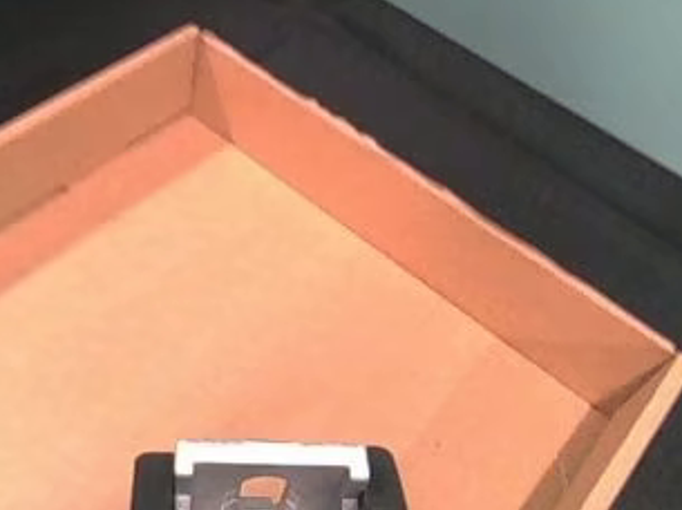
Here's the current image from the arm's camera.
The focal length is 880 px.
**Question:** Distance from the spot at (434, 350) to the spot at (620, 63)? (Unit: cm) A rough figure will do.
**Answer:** Just about 45 cm.

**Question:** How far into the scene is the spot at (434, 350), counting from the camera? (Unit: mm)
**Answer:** 305 mm, roughly.

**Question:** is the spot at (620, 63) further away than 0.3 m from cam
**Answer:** yes

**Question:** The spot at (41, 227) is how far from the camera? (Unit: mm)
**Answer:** Its depth is about 294 mm.

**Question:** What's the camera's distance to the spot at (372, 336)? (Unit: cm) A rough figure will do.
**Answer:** Around 30 cm.

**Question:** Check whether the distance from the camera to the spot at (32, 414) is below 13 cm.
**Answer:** no

